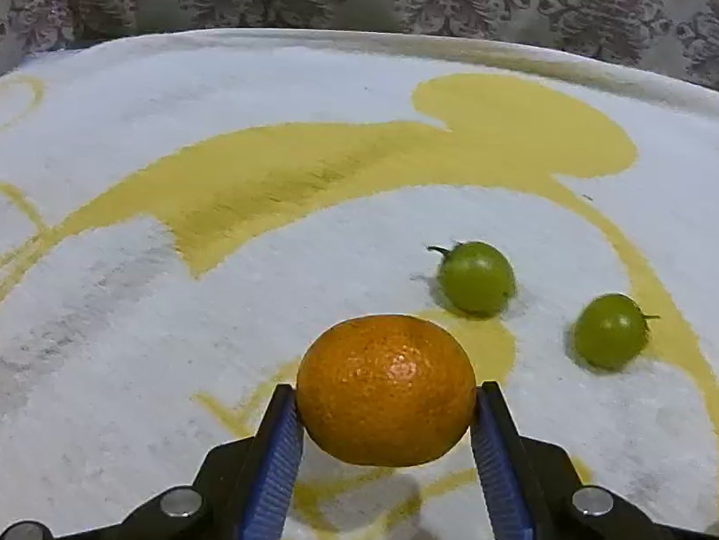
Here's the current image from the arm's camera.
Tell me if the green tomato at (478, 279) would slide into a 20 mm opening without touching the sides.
nope
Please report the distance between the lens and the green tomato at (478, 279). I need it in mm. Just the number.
213
